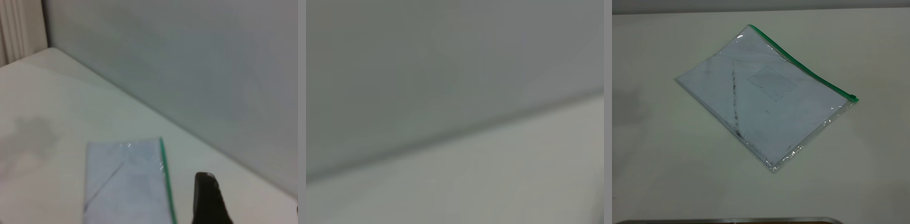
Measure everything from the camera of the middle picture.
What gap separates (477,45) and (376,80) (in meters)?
0.108

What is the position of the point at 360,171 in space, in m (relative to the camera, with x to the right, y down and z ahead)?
(-0.120, 0.076, 0.774)

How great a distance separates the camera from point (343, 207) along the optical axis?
752mm

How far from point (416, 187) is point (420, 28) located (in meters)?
0.253

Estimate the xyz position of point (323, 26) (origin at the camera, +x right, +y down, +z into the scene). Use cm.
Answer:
(-11.3, -7.3, 52.6)

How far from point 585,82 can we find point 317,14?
1.274 feet

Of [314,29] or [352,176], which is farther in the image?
[352,176]

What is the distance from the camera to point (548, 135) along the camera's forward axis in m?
0.788

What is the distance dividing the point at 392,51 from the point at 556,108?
0.289 meters

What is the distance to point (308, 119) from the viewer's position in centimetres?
65.0

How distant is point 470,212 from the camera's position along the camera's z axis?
74.2 cm

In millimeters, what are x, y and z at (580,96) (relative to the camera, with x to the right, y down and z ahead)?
(160, -19, 809)

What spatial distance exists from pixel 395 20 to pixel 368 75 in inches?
3.30

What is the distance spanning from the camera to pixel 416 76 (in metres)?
0.645

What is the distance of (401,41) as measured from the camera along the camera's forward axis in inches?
22.94

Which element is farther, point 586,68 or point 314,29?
point 586,68

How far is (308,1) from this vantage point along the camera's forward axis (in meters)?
0.493

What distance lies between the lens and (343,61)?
58.0cm

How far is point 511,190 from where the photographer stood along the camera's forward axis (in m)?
0.753

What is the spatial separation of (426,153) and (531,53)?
0.635 feet
